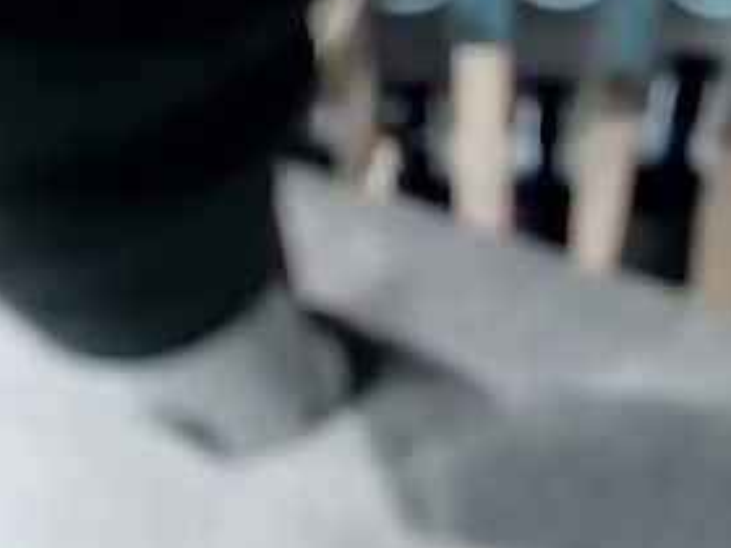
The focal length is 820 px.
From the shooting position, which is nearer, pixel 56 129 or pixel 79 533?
pixel 56 129

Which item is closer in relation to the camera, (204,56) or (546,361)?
(204,56)

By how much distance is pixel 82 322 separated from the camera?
3.08 inches

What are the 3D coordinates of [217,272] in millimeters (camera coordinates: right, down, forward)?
(-13, 0, 78)

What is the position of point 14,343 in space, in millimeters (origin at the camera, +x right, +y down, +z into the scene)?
(-46, 9, 120)

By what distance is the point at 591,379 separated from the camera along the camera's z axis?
0.10 m

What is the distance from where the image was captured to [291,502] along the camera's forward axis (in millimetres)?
98

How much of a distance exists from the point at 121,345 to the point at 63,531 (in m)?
0.03

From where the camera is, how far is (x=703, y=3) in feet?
0.32

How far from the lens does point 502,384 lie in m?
0.10

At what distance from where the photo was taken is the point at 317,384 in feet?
0.31

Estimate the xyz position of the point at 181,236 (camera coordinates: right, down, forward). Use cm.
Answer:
(-1.5, -0.3, 7.2)

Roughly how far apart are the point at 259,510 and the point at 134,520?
0.58 inches

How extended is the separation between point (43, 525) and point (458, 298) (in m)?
0.06

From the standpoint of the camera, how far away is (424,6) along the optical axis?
11.5 cm

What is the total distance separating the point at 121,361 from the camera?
0.278ft

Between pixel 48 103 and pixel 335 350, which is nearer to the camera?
pixel 48 103

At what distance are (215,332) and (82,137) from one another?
0.03m

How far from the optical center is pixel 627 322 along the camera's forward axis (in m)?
0.10

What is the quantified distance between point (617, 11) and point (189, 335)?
71 millimetres
